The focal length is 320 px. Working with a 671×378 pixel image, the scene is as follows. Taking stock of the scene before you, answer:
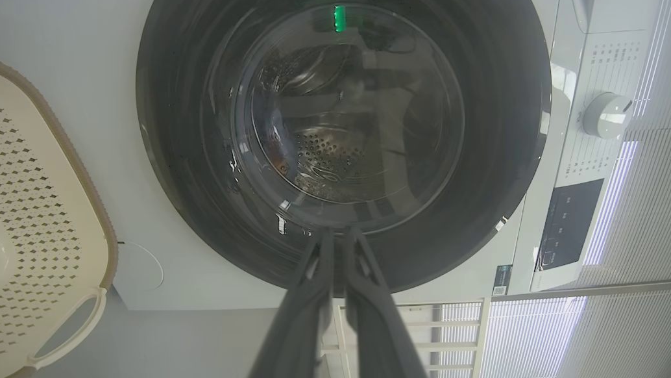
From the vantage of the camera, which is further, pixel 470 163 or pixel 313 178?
pixel 313 178

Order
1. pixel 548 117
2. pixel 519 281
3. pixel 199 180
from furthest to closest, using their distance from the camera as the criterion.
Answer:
pixel 519 281 > pixel 199 180 > pixel 548 117

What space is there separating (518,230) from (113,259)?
57.6 centimetres

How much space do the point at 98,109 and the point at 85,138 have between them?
0.168 ft

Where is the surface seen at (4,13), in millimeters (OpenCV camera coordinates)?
(-398, -212, 374)

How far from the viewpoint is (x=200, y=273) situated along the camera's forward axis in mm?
532

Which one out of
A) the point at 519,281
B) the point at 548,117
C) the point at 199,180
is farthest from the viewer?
the point at 519,281

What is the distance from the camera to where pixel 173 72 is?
36.4 centimetres

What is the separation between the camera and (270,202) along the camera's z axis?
1.572 ft

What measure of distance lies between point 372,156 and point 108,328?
57.2cm

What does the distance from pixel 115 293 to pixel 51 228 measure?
0.229 m

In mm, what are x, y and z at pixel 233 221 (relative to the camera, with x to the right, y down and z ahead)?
(-142, 46, 447)

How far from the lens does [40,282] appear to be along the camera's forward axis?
409mm

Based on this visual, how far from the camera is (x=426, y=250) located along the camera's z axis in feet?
1.477

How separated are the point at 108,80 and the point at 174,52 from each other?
11.5 centimetres

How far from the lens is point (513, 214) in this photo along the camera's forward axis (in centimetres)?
44.3

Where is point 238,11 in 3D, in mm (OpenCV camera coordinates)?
(-103, -189, 344)

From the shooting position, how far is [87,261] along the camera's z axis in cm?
42.4

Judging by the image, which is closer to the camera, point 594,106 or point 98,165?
point 594,106

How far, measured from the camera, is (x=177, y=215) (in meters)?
0.483

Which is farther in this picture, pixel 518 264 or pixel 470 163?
pixel 518 264

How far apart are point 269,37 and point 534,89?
1.001 feet

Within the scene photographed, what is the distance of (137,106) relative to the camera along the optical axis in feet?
1.258
